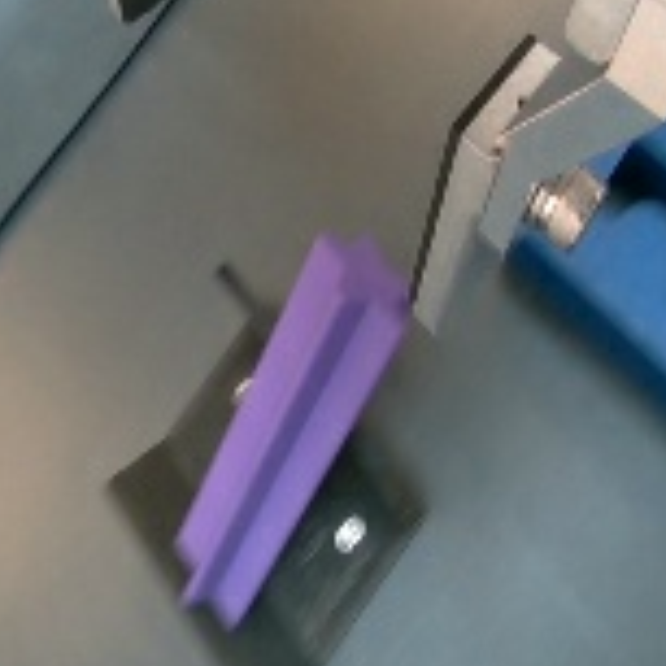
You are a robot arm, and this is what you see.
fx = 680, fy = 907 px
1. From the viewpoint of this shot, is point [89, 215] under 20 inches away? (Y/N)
Y
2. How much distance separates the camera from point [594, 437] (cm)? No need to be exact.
35
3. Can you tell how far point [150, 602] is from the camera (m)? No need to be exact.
0.37
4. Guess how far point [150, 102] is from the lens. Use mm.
407
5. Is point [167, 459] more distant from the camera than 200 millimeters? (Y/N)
Y
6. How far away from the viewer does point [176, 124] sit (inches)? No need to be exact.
16
